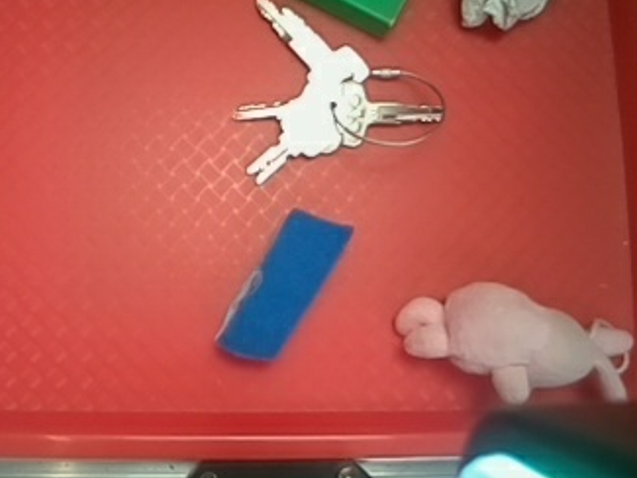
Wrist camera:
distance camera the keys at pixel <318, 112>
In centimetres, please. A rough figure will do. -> roughly 30 centimetres
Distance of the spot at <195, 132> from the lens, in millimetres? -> roughly 290 millimetres
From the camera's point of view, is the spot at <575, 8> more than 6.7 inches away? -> yes
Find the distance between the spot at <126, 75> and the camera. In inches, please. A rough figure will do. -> roughly 11 inches
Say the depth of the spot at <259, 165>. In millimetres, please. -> roughly 292 millimetres
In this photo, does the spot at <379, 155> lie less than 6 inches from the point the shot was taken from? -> no
